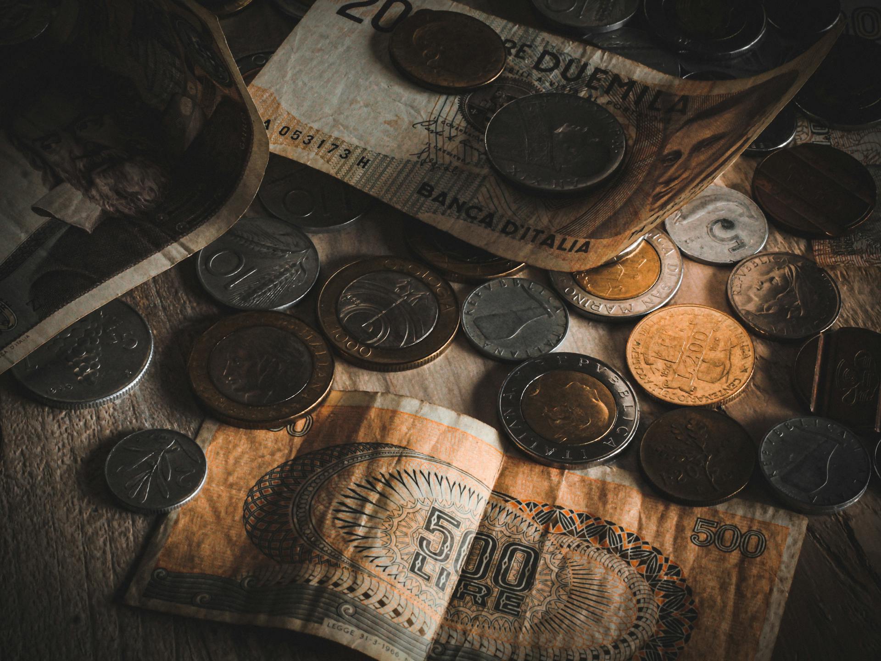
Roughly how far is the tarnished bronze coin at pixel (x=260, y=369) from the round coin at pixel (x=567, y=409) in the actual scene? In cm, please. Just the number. 5.7
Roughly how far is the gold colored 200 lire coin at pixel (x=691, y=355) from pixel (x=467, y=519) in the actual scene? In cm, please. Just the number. 5.4
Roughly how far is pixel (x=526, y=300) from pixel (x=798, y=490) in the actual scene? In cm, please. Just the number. 6.1
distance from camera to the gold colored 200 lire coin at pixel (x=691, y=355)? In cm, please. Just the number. 20.3
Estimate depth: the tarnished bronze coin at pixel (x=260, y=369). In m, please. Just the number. 0.195
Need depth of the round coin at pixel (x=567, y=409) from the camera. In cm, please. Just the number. 19.5
